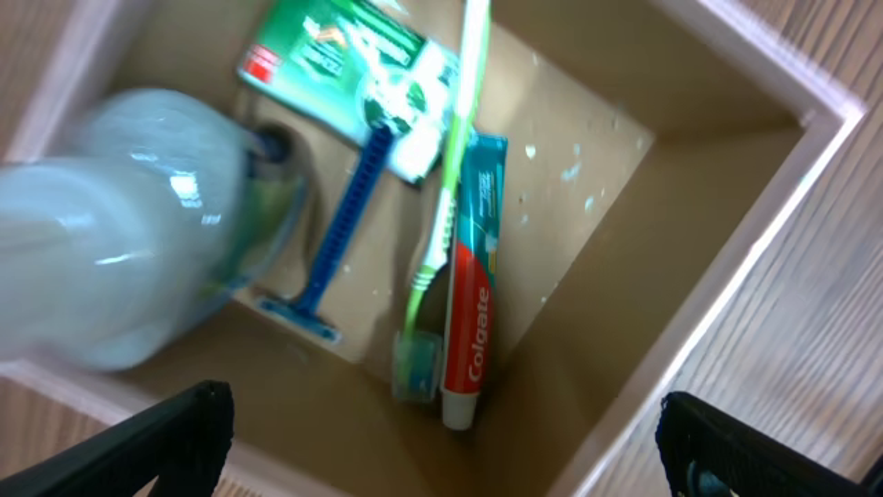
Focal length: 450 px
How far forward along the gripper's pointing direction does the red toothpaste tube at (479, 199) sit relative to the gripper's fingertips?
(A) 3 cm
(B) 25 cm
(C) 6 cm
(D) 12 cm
D

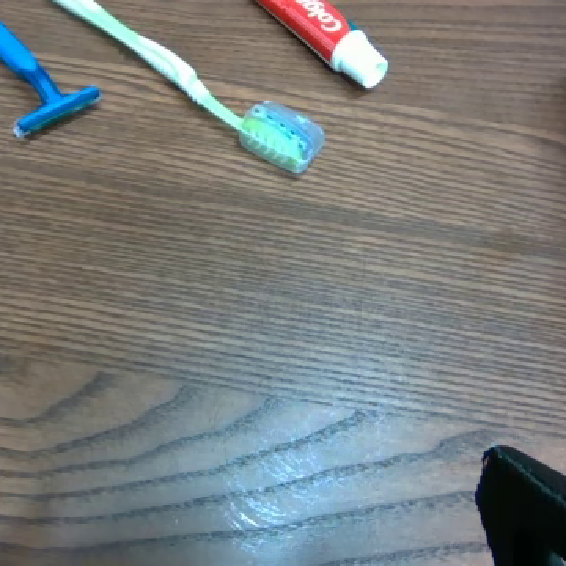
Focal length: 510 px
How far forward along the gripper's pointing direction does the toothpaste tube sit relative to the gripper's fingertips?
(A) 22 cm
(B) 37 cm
A

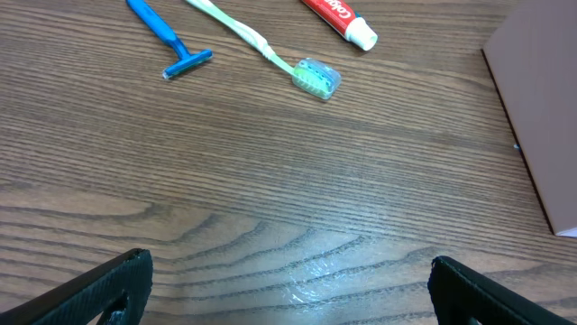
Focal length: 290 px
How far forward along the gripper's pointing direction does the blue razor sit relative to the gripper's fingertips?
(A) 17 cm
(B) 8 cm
A

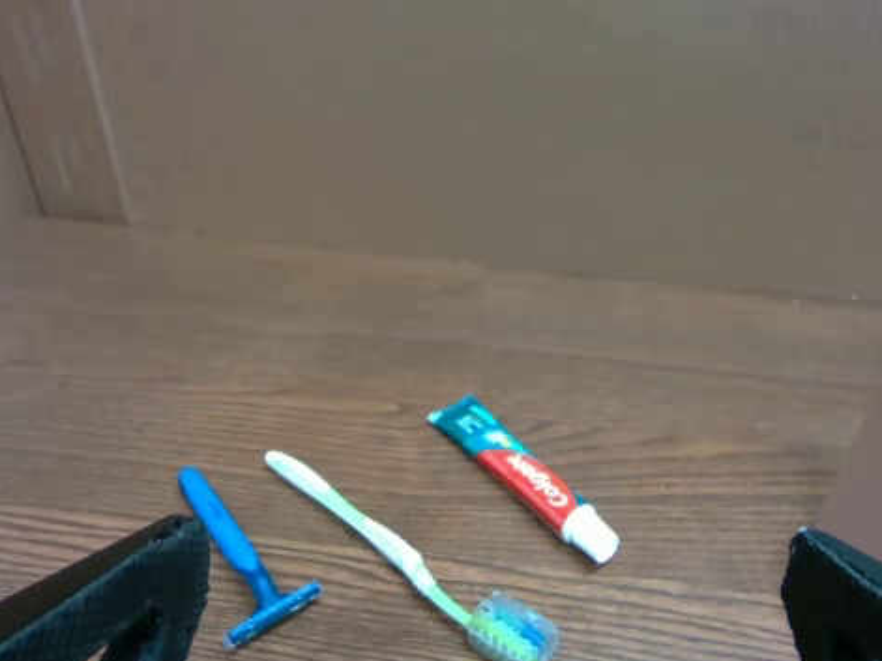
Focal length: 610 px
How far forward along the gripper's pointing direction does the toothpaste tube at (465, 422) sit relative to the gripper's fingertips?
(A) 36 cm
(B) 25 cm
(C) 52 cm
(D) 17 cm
B

